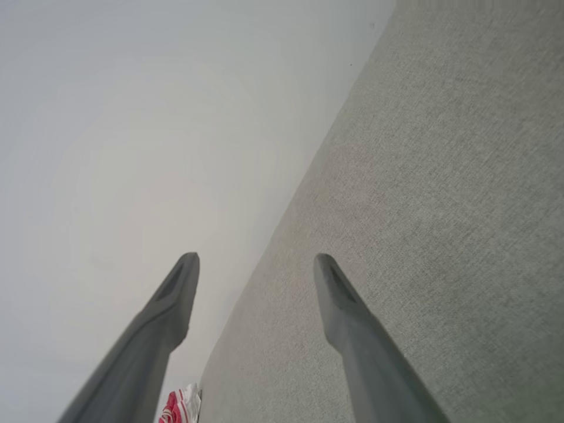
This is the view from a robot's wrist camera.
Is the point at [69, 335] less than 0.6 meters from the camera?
No
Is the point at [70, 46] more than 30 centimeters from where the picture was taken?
Yes
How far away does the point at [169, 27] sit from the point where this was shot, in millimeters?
The depth is 441 millimeters.
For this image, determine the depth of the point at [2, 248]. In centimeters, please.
Maybe 58.6 centimeters.
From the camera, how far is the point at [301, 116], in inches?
Somewhere near 21.6 inches.
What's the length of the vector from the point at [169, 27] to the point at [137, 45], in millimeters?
~60 millimeters
